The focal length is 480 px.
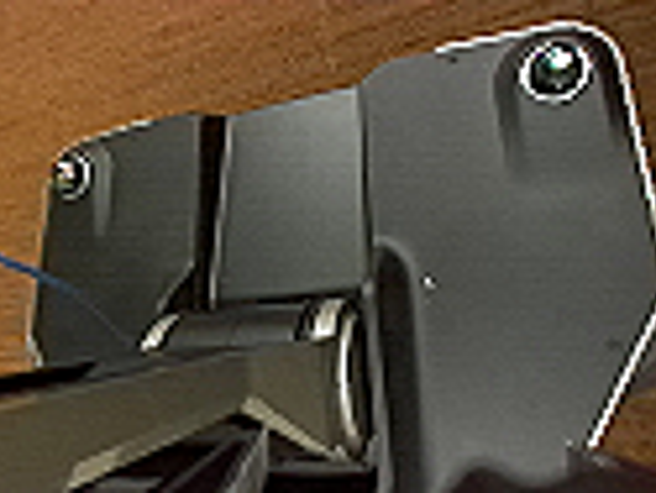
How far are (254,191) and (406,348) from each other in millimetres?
250

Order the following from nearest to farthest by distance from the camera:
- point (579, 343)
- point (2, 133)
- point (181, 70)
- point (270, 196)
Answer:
point (579, 343)
point (270, 196)
point (181, 70)
point (2, 133)

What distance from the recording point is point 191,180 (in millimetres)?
530

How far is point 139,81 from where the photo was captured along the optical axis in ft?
2.946

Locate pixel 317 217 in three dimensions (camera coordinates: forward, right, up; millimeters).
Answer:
(493, -10, 30)

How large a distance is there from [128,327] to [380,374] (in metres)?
0.294

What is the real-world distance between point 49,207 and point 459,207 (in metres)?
0.499

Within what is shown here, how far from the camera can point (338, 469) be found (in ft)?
1.256

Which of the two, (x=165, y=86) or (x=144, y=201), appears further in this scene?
(x=165, y=86)

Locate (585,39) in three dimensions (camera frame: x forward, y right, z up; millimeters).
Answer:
(396, 220, 177)

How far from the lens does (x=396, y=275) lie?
0.414m

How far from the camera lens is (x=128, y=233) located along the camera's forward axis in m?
0.547

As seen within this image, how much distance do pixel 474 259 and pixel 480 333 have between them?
0.062 meters

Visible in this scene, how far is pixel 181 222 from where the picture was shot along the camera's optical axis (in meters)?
0.524

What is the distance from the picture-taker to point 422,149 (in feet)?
1.423

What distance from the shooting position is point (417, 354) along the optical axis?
39.7 centimetres

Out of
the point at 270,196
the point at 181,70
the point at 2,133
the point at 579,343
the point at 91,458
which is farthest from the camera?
the point at 2,133

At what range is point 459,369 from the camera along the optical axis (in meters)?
0.388

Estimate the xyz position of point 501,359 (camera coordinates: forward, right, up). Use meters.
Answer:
(0.380, 0.141, -0.092)

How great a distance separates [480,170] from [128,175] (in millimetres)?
399

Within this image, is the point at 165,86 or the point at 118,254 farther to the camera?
the point at 165,86

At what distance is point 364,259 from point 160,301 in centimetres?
22.6

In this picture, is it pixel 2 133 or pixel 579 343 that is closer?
pixel 579 343
